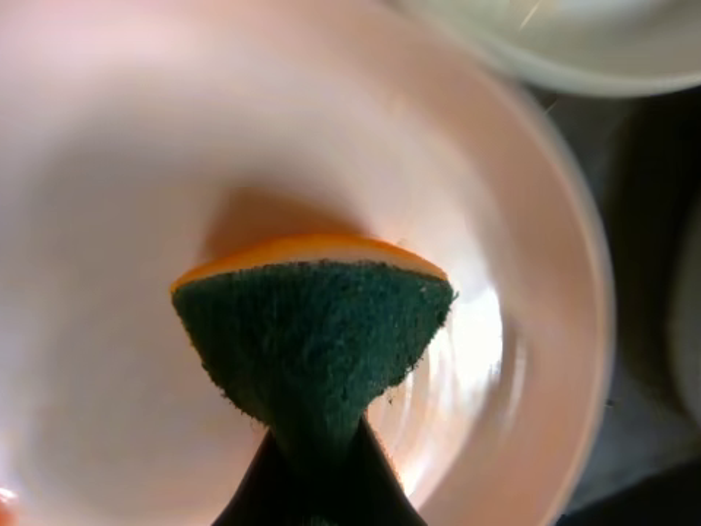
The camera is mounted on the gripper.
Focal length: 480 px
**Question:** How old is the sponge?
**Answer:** I can't tell its age from the photo.

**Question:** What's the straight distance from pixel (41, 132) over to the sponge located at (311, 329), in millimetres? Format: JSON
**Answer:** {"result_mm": 63}

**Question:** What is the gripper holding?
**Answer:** A green and orange sponge

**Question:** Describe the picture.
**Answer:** A gripper pinches a sponge with a dark green scouring side and an orange side over a pale, shiny round dish, with part of another pale dish at the top right.

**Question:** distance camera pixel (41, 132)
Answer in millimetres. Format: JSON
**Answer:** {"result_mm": 82}

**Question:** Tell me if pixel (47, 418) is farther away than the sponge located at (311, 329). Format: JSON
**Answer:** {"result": true}

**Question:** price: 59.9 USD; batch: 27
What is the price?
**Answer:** 59.9 USD

